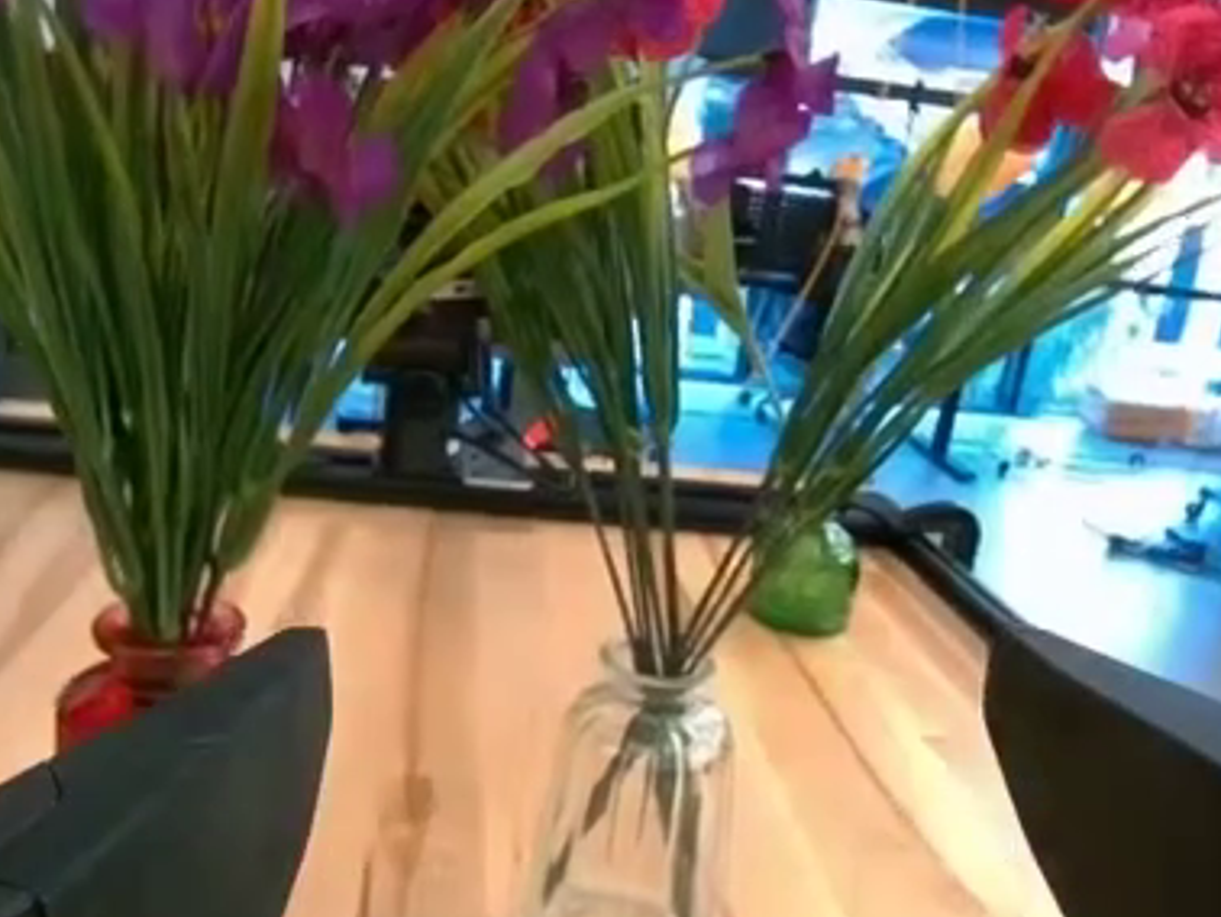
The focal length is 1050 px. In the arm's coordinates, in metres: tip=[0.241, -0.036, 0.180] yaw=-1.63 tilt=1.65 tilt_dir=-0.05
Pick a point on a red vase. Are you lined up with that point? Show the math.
Red vase: pixel (134, 669)
Spot straight below the gripper: below the picture
Gap right in the picture ~ -0.105 m
Gap up in the picture ~ 0.119 m
Picture right, in the arm's axes = (cos(yaw), sin(yaw)) = (cos(-1.63), sin(-1.63)) = (-0.059, -0.998)
Picture up, in the arm's axes = (-sin(yaw), cos(yaw)) = (0.998, -0.059)
Move = gap right * picture right + gap up * picture up = -0.105 * (-0.059, -0.998) + 0.119 * (0.998, -0.059) = (0.125, 0.098) m
New position = tip + move = (0.241, -0.036) + (0.125, 0.098) = (0.366, 0.062) m
Length of the move = sqrt(0.125**2 + 0.098**2) = 0.159 m
Lined up (within 0.02 m)? 0.159 >= 0.02, so no
